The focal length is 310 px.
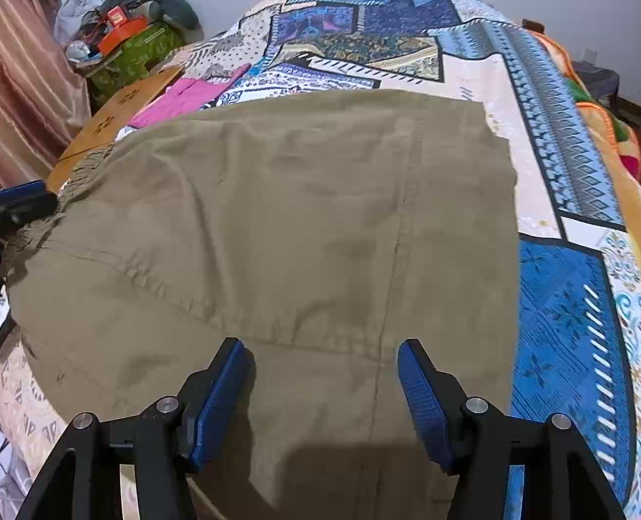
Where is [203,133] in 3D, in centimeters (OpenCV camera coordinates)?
(-8.5, -9.3, 19.8)

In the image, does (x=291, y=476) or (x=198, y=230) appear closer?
(x=291, y=476)

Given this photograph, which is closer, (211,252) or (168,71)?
(211,252)

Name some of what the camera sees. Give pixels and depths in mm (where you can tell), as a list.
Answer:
- orange blanket (627, 146)
- green bag (136, 58): 1075 mm
- blue patchwork bedspread (572, 300): 148 mm

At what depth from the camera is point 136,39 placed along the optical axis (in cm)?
103.1

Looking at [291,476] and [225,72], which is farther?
[225,72]

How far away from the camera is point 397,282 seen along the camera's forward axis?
140mm

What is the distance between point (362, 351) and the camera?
0.12m

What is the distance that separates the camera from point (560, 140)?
0.23 meters

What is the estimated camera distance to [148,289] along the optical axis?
0.14m

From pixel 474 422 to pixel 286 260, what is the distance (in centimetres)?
10.7

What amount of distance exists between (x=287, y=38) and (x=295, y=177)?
57.4 cm

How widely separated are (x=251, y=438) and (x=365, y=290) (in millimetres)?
80

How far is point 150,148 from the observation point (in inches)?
7.52

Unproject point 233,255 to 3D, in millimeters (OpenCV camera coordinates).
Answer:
(-43, -2, 146)

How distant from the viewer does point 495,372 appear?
0.11 meters

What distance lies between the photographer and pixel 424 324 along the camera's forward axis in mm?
128

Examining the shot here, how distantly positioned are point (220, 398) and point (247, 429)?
3.2 cm
